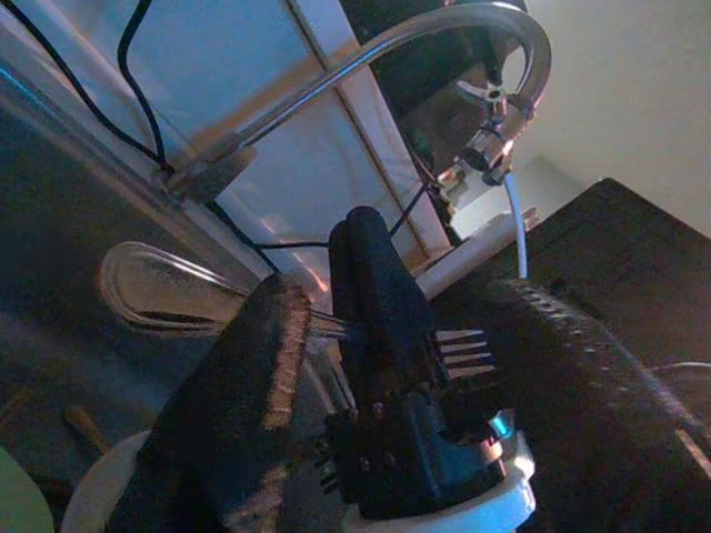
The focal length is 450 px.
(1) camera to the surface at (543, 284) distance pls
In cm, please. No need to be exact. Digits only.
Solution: 54
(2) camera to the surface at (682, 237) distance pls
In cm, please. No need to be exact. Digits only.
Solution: 50
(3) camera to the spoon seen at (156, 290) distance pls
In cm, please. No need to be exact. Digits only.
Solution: 12
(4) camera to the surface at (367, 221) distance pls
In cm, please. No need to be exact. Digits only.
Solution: 19
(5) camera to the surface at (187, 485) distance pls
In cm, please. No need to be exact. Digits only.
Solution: 6
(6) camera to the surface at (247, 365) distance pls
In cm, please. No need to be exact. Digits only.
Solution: 7
